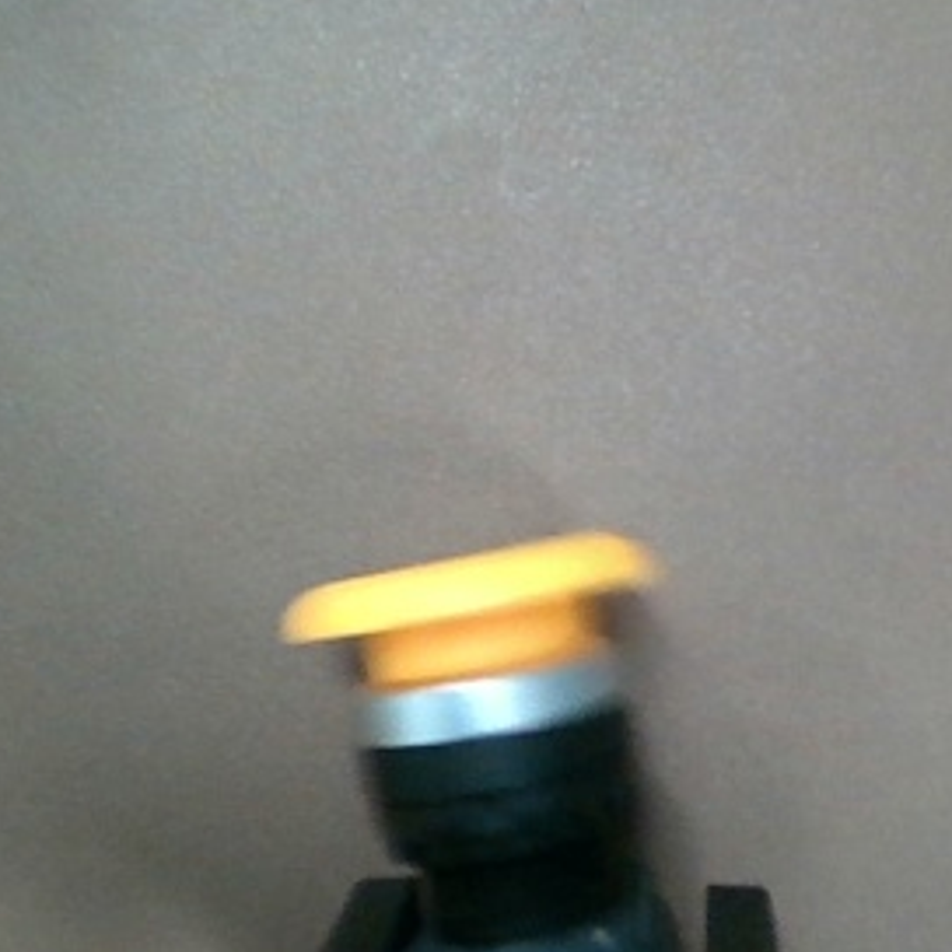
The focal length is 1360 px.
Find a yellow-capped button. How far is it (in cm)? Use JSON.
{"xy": [516, 607], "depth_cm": 14.0}
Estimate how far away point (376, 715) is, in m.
0.14
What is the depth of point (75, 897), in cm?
16.3
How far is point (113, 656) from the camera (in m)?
0.17
